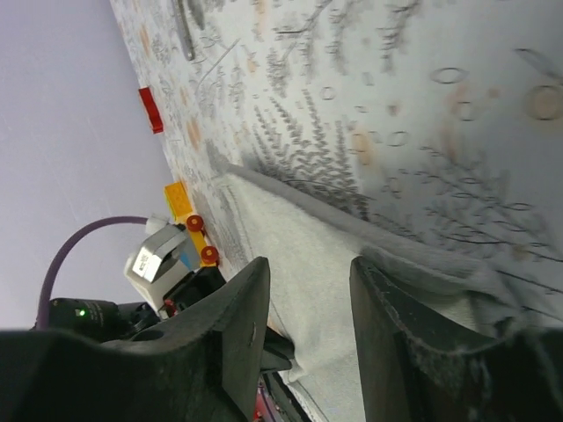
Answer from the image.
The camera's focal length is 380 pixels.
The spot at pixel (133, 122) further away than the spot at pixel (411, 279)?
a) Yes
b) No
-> a) Yes
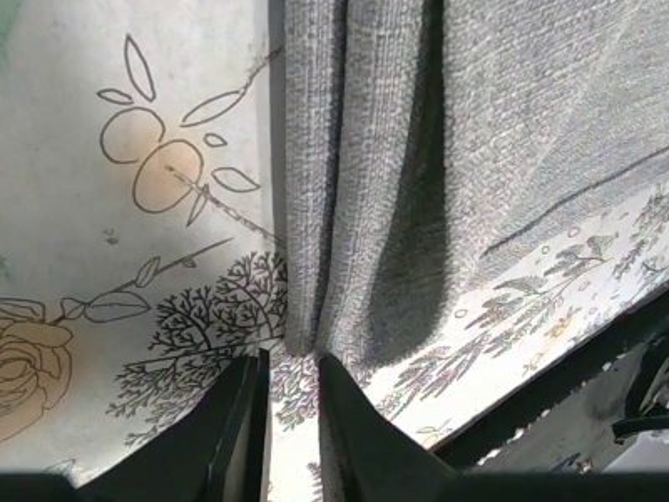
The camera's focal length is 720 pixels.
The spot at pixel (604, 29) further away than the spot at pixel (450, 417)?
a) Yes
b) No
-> b) No
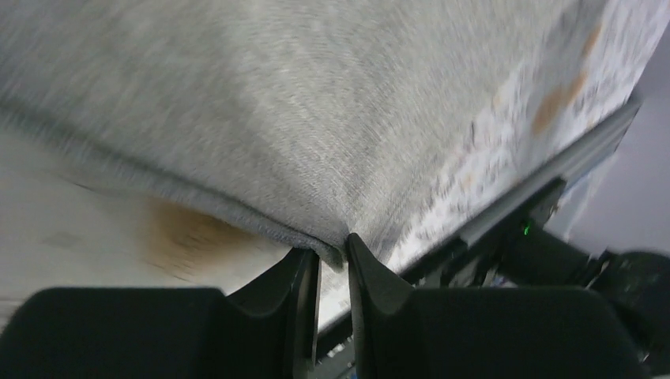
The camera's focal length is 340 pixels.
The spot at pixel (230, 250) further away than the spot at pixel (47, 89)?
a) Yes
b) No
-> a) Yes
